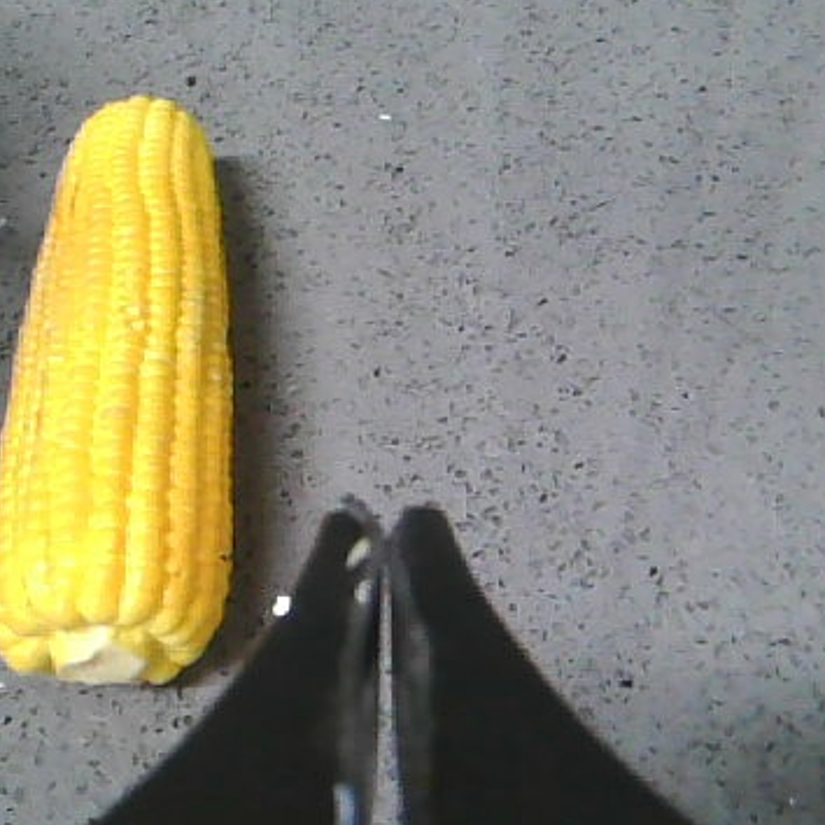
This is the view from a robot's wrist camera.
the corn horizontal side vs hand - Left.
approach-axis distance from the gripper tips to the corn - 12.7cm.
